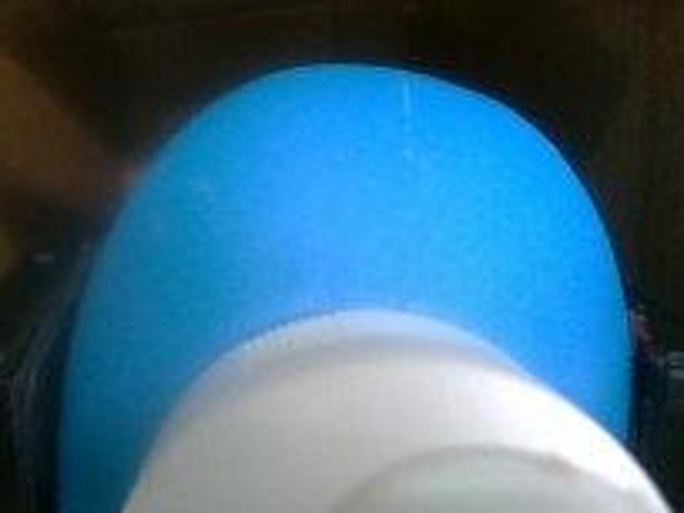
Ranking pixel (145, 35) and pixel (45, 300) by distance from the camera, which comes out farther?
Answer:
pixel (145, 35)
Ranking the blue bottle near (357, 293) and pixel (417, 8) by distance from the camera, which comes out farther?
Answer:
pixel (417, 8)
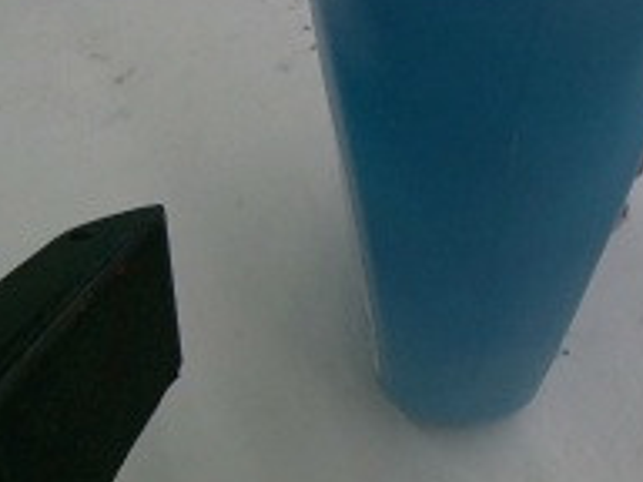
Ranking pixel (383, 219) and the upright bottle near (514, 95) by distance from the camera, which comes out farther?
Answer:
pixel (383, 219)
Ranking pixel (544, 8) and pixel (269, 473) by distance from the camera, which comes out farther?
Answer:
pixel (269, 473)
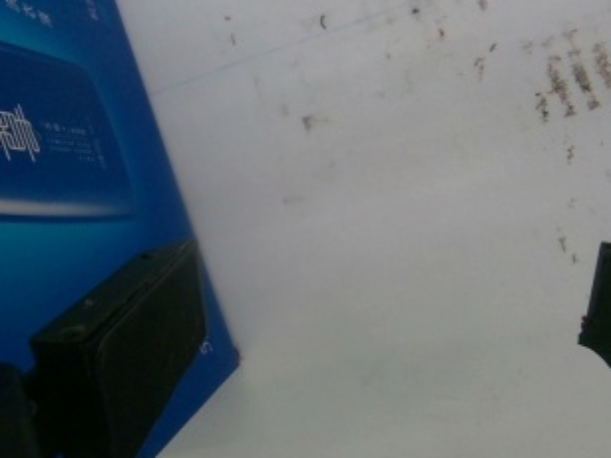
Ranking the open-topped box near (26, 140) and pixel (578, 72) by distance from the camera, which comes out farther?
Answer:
pixel (578, 72)
